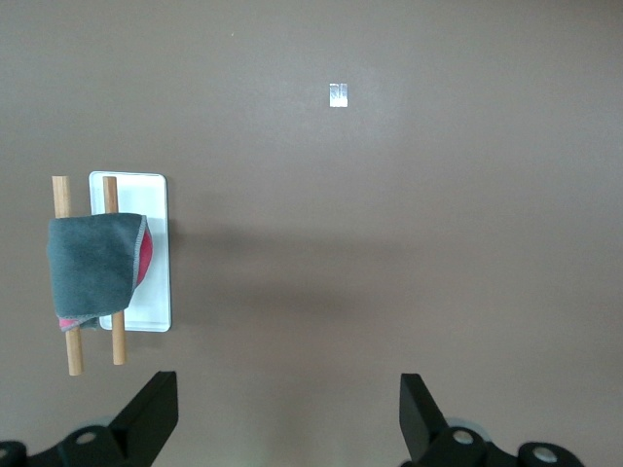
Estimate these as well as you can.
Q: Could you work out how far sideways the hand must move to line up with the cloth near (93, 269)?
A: 0.244 metres left.
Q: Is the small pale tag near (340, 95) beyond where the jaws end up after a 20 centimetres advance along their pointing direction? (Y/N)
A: Y.
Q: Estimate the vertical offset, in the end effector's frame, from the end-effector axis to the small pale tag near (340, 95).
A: 0.225 metres up.
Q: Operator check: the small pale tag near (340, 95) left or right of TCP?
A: Right.
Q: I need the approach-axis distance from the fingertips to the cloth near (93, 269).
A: About 0.267 metres.
